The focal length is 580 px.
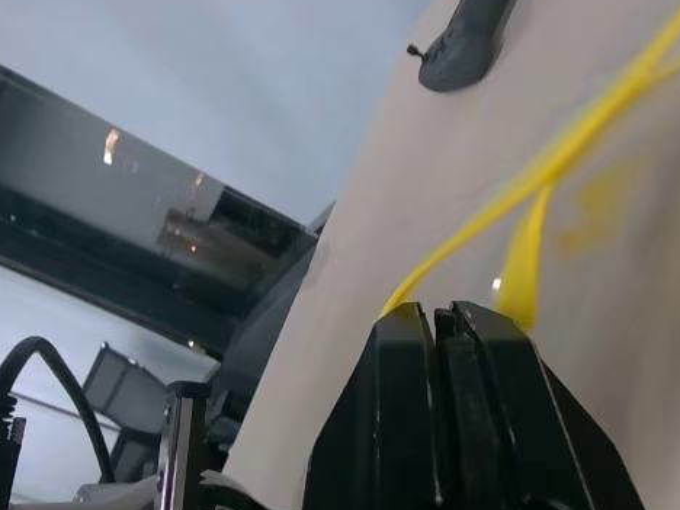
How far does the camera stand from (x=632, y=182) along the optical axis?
21.9 centimetres

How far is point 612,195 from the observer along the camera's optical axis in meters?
0.225

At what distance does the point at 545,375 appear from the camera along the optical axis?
68 millimetres

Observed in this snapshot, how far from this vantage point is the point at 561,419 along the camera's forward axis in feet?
0.202

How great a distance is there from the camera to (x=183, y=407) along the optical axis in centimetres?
18.1

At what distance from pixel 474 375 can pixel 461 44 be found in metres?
0.398

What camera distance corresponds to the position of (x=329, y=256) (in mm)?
638

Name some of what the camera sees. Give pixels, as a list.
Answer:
- yellow strip [602, 115]

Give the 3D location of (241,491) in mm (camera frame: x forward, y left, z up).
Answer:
(194, 33, -81)

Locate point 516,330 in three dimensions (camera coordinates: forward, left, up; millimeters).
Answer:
(75, -24, -10)

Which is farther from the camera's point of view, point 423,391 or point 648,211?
point 648,211

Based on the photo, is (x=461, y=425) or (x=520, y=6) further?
(x=520, y=6)

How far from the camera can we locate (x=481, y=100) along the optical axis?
429mm

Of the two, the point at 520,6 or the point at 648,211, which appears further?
the point at 520,6

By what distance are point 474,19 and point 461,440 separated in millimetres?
421

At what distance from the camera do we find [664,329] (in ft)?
0.579

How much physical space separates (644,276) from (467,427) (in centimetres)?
16.1
